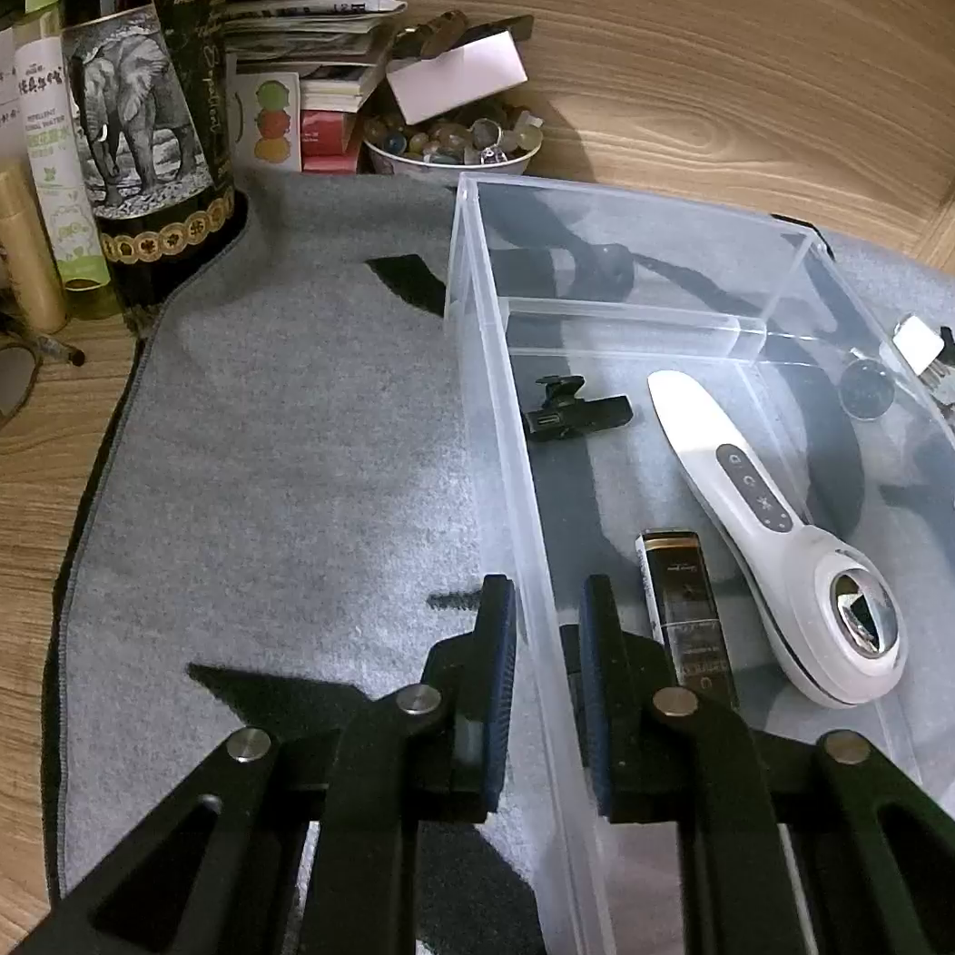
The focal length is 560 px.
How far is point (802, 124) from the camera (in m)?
0.364
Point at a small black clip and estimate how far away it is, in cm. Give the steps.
Pixel: (575, 417)
Endpoints: (574, 375), (580, 435)
Apparent size = √((580 − 574)² + (435 − 375)²) = 60 px
Actual size ≈ 2.2 cm
Depth = focal length × actual size / apparent size = 560 × 2.2 / 60 = 20.5 cm
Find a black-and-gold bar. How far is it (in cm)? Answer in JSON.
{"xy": [680, 603], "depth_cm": 16.9}
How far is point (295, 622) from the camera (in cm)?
15.2
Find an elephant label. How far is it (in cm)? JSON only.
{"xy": [144, 94], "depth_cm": 12.7}
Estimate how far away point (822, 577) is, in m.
0.159
